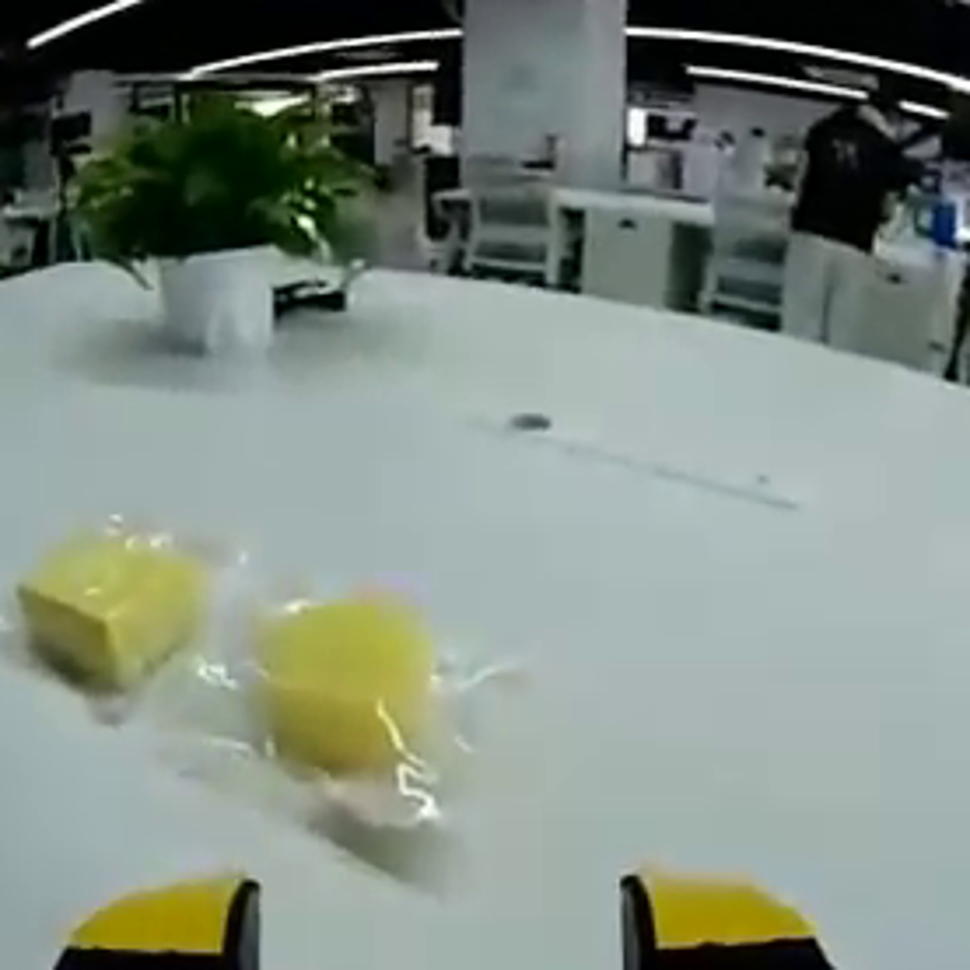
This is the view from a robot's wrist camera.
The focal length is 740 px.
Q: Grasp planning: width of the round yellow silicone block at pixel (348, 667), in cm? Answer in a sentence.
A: Edge to edge, the round yellow silicone block at pixel (348, 667) spans 7.2 centimetres.
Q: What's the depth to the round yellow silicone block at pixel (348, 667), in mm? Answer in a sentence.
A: The range from the camera to the round yellow silicone block at pixel (348, 667) is 313 millimetres.
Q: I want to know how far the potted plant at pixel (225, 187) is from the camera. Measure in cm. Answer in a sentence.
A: Along the camera's viewing axis, the potted plant at pixel (225, 187) is 73.3 centimetres out.
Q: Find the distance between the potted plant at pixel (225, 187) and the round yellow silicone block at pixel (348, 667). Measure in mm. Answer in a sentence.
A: Measured in 3D, the distance from the potted plant at pixel (225, 187) to the round yellow silicone block at pixel (348, 667) is 656 millimetres.
